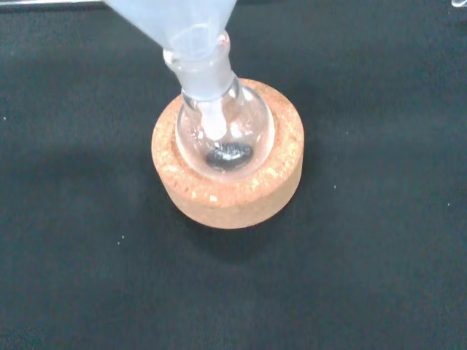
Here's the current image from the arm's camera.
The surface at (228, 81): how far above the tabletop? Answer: 0.073 meters
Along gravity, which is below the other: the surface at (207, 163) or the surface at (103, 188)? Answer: the surface at (103, 188)
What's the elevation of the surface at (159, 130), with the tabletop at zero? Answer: 0.029 meters
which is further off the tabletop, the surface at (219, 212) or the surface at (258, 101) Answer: the surface at (258, 101)
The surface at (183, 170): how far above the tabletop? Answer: 0.030 meters
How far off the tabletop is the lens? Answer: 0.222 meters
